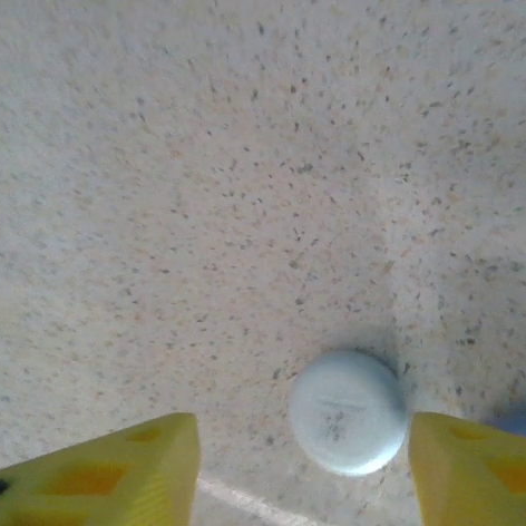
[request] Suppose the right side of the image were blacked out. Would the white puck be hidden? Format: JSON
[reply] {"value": "yes"}
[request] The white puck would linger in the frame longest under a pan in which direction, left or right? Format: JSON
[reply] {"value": "right"}
